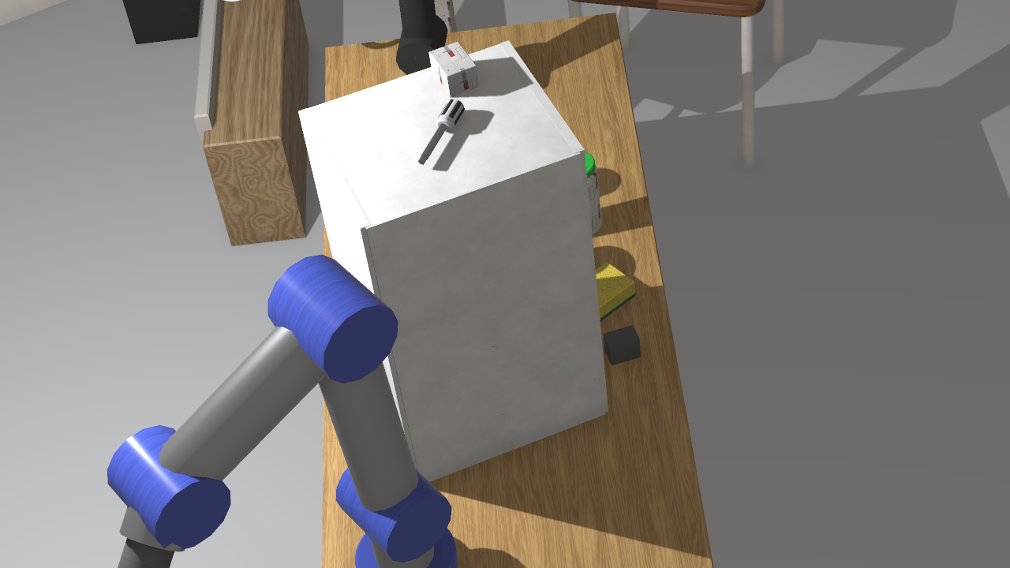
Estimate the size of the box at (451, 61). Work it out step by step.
True size ≈ 7.1 cm
Edge pixels: (445, 45), (462, 92)
Apparent size = sqrt((462 - 445)^2 + (92 - 45)^2) = 50 px
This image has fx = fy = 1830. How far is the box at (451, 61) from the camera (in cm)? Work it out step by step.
Depth = focal length * true size / apparent size = 1830 * 7.1 / 50 = 259.9 cm
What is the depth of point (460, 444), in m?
2.651
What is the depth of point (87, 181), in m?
4.364
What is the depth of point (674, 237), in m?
4.037
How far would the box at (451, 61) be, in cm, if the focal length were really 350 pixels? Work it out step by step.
Depth = focal length * true size / apparent size = 350 * 7.1 / 50 = 49.7 cm
